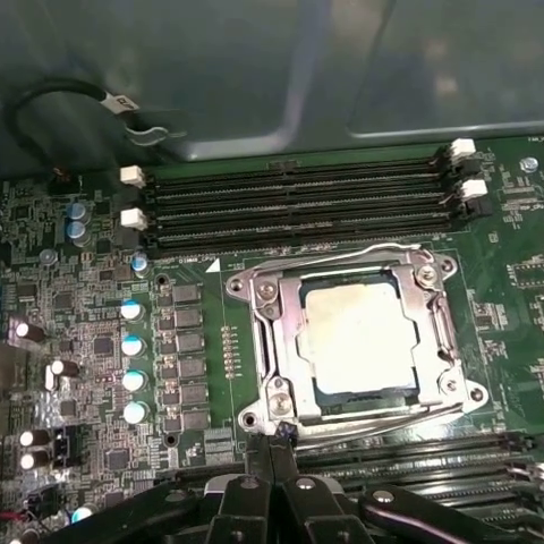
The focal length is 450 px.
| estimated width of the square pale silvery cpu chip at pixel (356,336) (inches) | 2.0 |
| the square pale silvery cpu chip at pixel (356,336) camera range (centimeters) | 18.5 |
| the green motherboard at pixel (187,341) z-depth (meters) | 0.185 |
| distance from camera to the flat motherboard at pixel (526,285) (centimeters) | 20.0 |
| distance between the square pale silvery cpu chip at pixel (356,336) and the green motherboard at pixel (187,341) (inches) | 2.7 |
